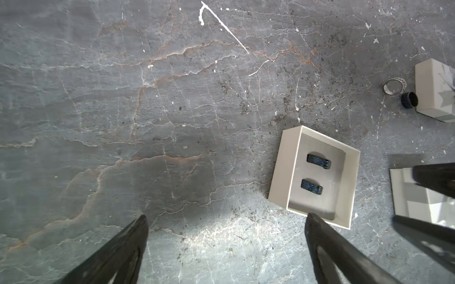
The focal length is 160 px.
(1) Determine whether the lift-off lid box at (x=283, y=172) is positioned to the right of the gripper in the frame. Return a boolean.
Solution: True
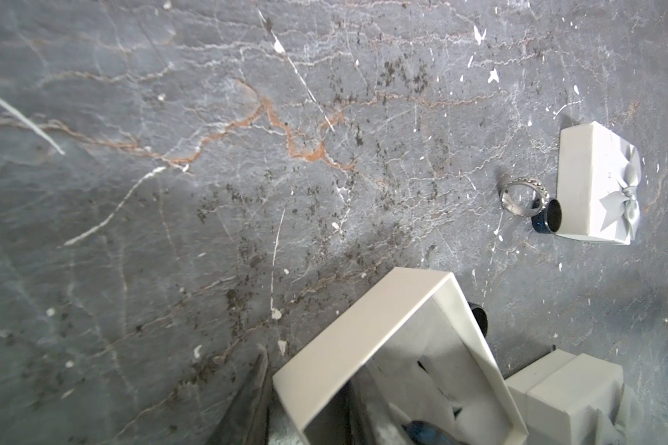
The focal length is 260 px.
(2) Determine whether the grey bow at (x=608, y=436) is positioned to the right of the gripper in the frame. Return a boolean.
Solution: True
